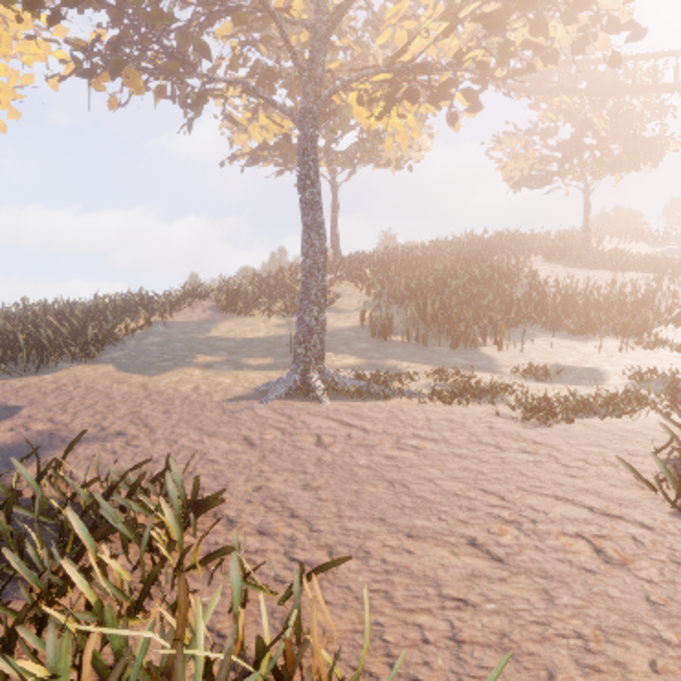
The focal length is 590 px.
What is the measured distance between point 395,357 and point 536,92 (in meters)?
21.3

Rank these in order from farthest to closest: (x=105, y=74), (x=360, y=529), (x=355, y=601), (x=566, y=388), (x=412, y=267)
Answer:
(x=412, y=267), (x=105, y=74), (x=566, y=388), (x=360, y=529), (x=355, y=601)

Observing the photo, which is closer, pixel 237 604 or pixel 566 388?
pixel 237 604

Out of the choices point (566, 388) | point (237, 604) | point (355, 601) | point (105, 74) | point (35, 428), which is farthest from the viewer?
point (105, 74)

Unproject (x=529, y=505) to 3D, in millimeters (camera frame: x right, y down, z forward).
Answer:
(2386, 2124, 7348)

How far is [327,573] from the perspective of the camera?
5.51 m

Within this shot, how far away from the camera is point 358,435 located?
34.0ft

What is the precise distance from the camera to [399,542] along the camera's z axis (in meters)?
6.23

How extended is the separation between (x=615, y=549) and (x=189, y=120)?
17.8 meters

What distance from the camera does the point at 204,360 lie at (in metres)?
16.9

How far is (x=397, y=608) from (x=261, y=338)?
15.8m

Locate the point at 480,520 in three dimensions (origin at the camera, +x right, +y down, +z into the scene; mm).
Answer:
(1651, 2167, 6862)

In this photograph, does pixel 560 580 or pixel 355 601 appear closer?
pixel 355 601

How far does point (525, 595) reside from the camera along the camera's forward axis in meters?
5.19

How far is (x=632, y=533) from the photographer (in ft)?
21.6

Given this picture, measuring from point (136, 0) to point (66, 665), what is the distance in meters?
13.6

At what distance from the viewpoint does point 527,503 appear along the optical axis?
7.41m

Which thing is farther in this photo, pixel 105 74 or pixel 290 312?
pixel 290 312

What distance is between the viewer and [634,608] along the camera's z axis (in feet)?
16.5

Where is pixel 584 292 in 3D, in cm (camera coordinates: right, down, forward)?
(1034, -187, 2570)

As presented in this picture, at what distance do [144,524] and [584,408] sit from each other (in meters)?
8.89

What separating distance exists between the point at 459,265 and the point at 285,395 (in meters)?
21.3

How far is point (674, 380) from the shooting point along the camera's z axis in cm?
1449
